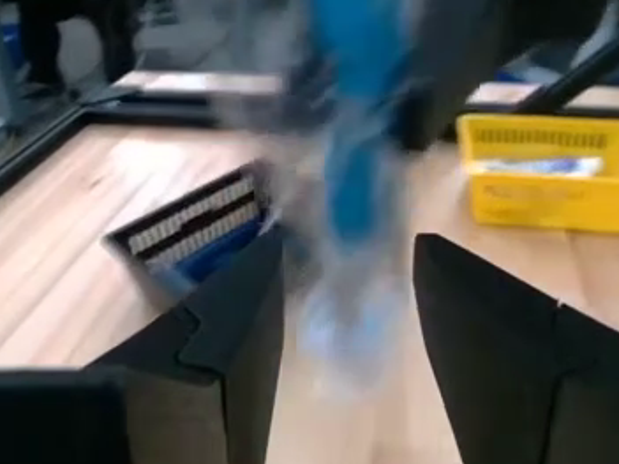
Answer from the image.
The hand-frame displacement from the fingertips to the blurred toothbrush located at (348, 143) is 0.4 centimeters left, 3.1 centimeters up and 2.2 centimeters back.
